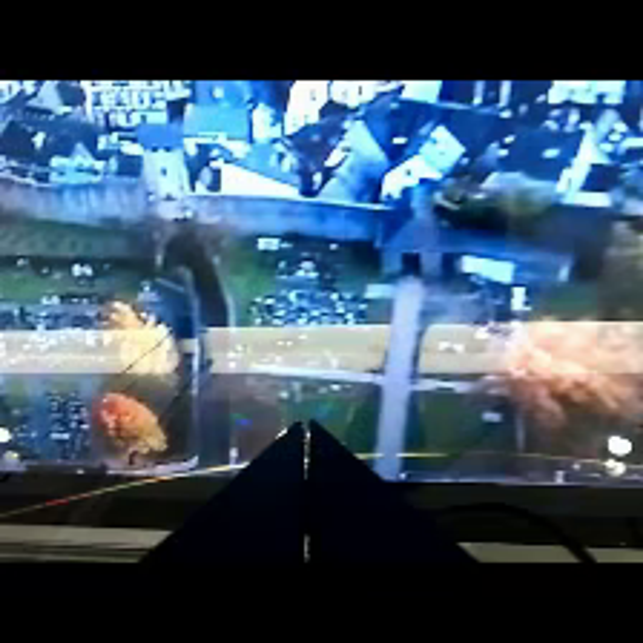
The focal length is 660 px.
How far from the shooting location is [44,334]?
0.276 metres

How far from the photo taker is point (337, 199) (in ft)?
0.771

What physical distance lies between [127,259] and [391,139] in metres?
0.109

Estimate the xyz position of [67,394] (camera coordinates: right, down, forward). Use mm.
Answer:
(-93, 17, 287)

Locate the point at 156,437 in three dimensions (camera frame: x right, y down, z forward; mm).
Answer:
(-54, 36, 290)

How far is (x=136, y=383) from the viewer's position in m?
0.280

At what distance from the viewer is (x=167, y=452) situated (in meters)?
0.292

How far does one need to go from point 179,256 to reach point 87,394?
0.256 ft

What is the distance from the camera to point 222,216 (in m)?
0.244

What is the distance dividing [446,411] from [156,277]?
4.98 inches

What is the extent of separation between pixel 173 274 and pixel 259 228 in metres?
0.039

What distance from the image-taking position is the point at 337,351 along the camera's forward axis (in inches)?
10.22

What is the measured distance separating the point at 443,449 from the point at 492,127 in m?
0.125

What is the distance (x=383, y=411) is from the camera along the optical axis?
26.7 centimetres

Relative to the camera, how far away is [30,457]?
30.4 centimetres

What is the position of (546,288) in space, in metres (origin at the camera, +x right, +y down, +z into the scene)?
(0.096, -0.025, 0.237)

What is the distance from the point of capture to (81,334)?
0.273 m

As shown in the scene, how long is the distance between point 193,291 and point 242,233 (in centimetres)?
3.1
